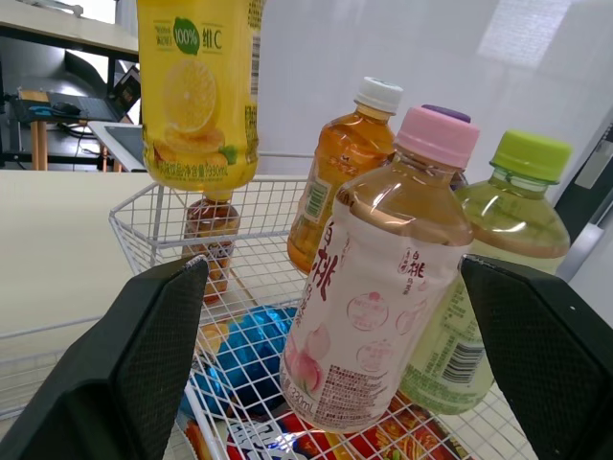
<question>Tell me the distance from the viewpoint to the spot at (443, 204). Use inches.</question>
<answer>about 6.4 inches</answer>
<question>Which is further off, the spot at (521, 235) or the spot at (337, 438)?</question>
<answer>the spot at (337, 438)</answer>
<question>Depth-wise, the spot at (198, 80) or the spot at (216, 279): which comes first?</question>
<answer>the spot at (198, 80)</answer>
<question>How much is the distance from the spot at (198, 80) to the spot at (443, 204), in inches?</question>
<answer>about 5.3 inches</answer>
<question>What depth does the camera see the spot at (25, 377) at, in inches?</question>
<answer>about 12.6 inches</answer>
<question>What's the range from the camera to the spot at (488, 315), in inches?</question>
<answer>about 3.6 inches</answer>
